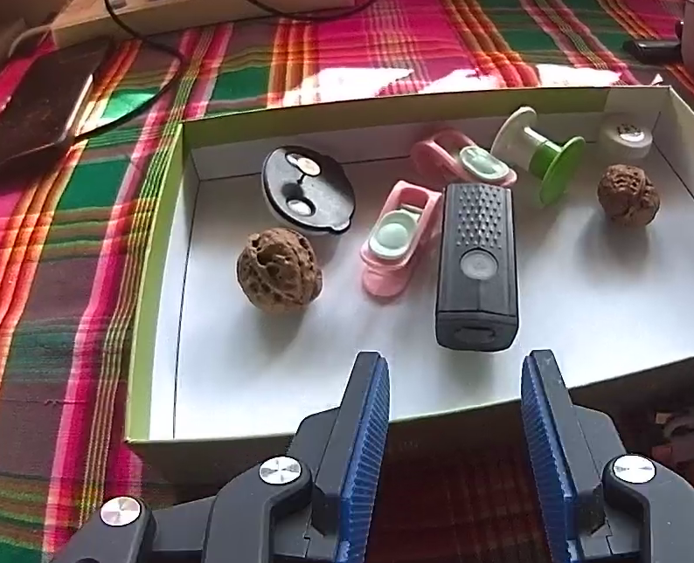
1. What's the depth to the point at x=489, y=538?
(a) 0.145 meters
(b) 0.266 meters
a
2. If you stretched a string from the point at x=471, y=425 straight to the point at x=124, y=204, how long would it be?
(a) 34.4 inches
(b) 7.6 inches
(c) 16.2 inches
b
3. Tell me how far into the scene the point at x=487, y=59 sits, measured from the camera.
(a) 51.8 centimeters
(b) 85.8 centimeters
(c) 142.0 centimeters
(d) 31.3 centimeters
d
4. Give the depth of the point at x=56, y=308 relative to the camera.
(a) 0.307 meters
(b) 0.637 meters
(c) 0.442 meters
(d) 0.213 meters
d
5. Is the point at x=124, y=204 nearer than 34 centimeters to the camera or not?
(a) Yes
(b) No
a
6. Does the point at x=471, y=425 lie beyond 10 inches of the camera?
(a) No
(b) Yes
a
